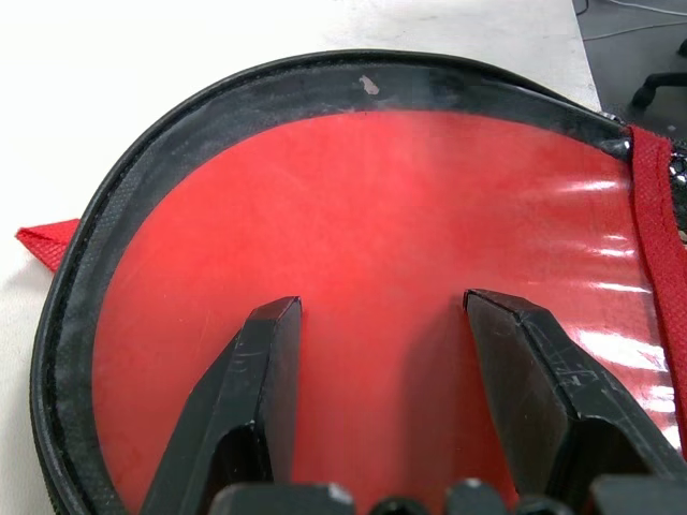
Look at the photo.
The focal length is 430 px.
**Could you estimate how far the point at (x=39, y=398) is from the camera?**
Somewhere near 8.8 centimetres.

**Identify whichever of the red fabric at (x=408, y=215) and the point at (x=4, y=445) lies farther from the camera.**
The red fabric at (x=408, y=215) is the more distant one.

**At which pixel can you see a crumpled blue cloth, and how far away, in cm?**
I'd need a view that shows the crumpled blue cloth, and this one doesn't.

